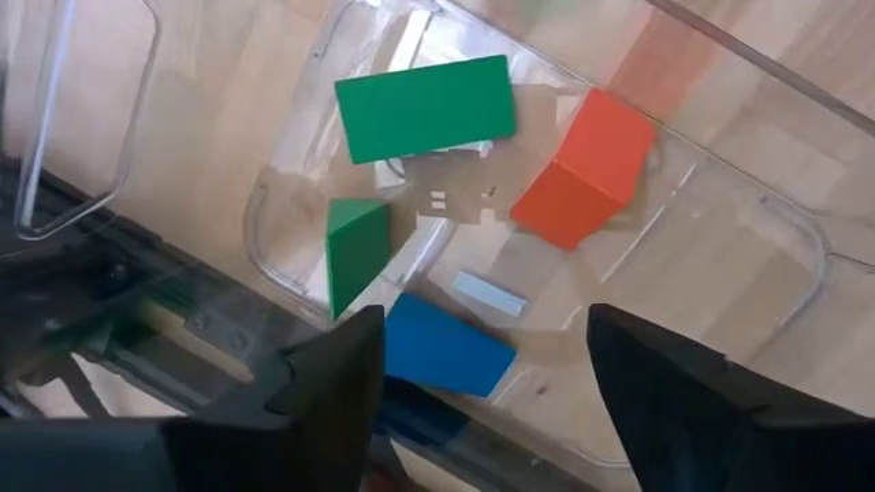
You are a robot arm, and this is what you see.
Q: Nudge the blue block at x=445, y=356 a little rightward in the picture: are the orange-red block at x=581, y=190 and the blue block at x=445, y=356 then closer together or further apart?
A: Closer together.
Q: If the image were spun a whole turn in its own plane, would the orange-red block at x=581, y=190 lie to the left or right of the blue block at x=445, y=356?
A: Right.
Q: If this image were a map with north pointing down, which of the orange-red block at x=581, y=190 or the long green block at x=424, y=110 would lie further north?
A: The orange-red block.
